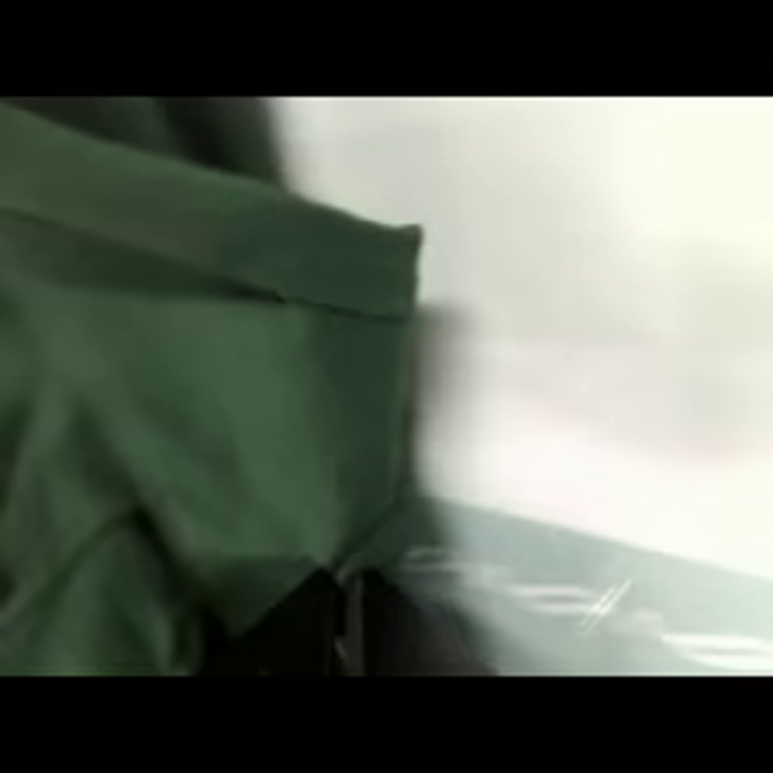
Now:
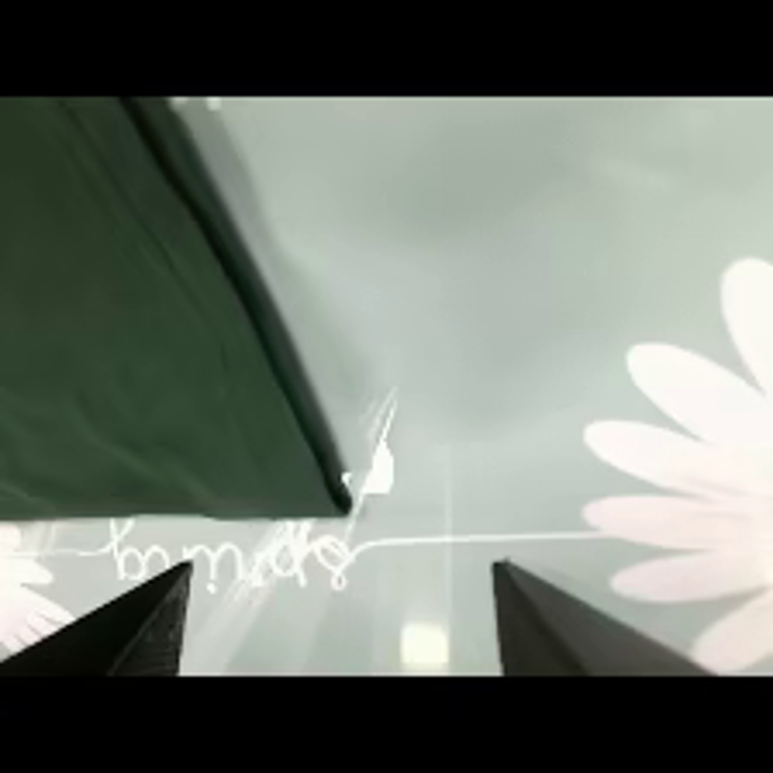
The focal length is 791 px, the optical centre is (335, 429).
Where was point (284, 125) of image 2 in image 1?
out of view
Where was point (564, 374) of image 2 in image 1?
out of view
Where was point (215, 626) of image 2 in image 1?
out of view
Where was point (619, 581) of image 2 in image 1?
out of view
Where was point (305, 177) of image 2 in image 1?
out of view
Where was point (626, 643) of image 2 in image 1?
on the gripper
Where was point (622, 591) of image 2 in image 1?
out of view
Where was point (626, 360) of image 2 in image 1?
out of view
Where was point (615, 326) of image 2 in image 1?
out of view
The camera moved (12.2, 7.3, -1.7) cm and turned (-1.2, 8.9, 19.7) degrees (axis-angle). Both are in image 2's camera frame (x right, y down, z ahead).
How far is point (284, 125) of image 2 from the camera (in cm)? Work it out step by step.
In image 1: out of view, so can't triangulate
Estimated depth ~ 16.2 cm
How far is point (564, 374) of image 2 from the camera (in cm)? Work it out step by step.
In image 1: out of view, so can't triangulate
Estimated depth ~ 17.3 cm
